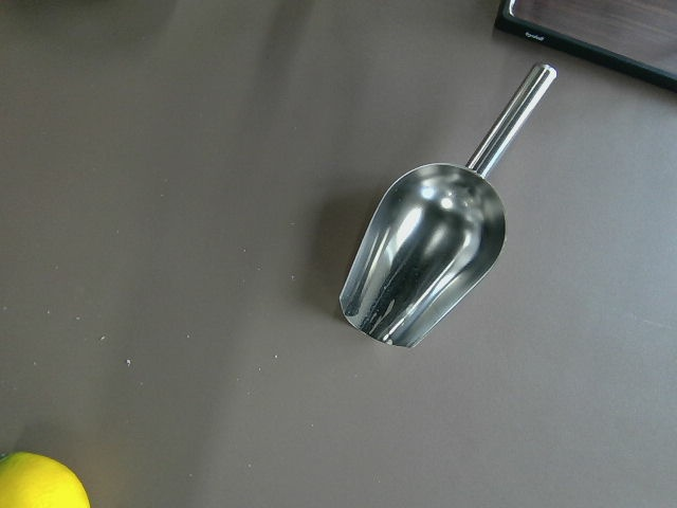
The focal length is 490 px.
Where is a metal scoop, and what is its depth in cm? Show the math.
Pixel: (434, 238)
Edge pixels: (405, 174), (504, 223)
Size in the image = sqrt((504 - 405)**2 + (223 - 174)**2) = 110 px
True size ~ 8.1 cm
Distance from the camera = focal length * true size / size in the image = 490 * 8.1 / 110 = 36.1 cm
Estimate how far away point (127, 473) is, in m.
0.373
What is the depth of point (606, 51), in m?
0.403
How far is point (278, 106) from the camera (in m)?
0.393
